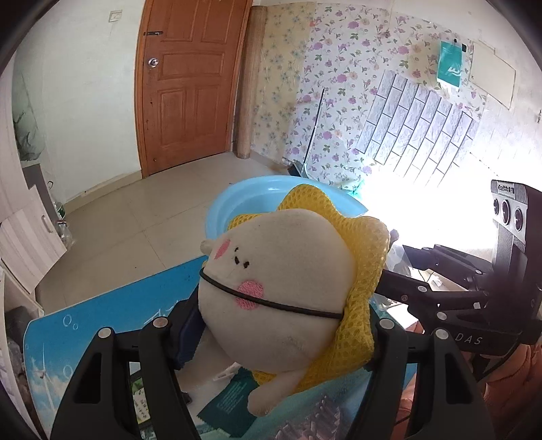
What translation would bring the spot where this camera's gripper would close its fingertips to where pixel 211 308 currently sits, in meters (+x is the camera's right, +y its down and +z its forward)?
(-0.026, 0.001, -0.047)

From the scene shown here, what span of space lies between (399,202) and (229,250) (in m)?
1.344

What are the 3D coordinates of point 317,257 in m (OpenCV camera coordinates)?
(0.017, 0.012, 0.079)

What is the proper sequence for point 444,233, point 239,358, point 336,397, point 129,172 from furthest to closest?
point 129,172 > point 444,233 > point 336,397 > point 239,358

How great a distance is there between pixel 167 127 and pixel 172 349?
163.7 cm

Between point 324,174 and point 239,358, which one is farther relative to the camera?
point 324,174

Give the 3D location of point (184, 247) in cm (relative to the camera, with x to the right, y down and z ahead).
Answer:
(-44.7, 10.7, 99.6)

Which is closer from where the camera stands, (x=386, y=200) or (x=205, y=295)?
(x=205, y=295)

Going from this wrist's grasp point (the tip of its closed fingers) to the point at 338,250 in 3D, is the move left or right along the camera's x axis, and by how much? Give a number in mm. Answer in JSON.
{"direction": "right", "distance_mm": 27}

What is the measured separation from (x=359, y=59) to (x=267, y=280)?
140.5 centimetres

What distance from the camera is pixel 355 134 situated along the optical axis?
1.157 m

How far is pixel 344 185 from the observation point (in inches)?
53.90

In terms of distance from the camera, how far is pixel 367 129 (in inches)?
42.70

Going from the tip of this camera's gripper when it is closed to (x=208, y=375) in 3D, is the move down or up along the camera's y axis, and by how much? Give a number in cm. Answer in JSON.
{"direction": "down", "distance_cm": 4.6}

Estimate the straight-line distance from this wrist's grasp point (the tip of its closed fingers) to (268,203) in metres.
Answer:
0.228

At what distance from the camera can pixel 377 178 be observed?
1181 mm

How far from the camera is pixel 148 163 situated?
1.342 metres

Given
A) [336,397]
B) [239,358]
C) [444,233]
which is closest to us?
[239,358]

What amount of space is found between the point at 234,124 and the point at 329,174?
987 mm

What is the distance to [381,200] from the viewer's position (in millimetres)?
1222

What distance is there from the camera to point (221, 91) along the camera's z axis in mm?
1430

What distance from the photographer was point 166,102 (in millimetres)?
1154

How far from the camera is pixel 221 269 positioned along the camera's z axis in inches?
3.47

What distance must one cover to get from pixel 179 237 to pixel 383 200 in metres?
1.256

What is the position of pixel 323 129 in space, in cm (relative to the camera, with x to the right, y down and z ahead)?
(35.1, -66.9, 129.3)

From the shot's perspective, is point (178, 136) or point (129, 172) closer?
point (129, 172)

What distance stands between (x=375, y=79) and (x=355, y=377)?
4.453 feet
